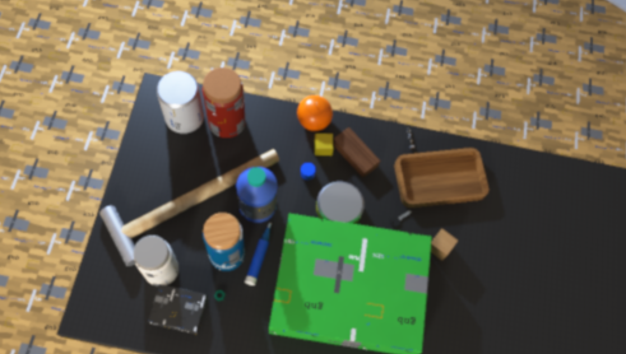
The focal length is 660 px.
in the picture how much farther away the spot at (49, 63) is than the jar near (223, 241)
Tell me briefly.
About 1.27 meters further away.
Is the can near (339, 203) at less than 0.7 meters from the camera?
no
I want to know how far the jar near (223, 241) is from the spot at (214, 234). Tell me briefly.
I'd say 0.02 meters.
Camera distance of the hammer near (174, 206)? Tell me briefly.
It's 1.17 meters away.
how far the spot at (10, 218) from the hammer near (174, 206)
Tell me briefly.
I get 1.15 meters.
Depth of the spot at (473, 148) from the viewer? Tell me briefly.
The depth is 1.26 meters.
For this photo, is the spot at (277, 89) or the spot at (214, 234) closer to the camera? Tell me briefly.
The spot at (214, 234) is nearer.
